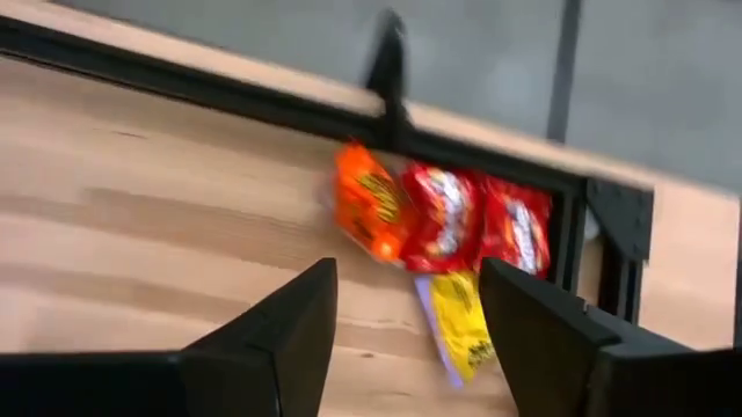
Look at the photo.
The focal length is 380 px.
Along the camera's left-right direction, which way would the red candy packet at (518, 204) have to move to get farther from the orange packet at (372, 214): left or right? Format: JSON
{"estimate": "right"}
Which side of the orange packet at (372, 214), left or right in the image, would need padding to protect it from a sideways knock against the red candy packet at (518, 204)? Format: JSON
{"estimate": "right"}
